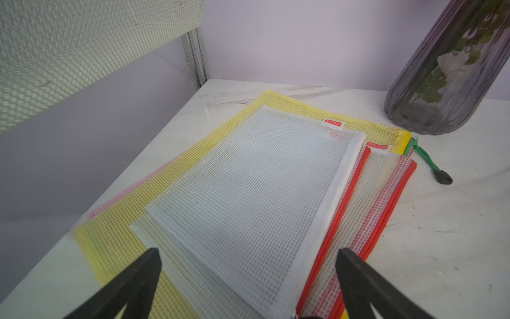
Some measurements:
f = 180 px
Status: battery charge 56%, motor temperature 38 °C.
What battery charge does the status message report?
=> The status message reports a battery charge of 56%.
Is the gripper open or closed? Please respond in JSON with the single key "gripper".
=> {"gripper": "open"}
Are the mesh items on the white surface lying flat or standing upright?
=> The mesh items are lying flat on the white surface.
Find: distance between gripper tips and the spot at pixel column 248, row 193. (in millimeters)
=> Approximately 117 mm.
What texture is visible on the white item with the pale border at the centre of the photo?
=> It has a fine, grid-like mesh texture.
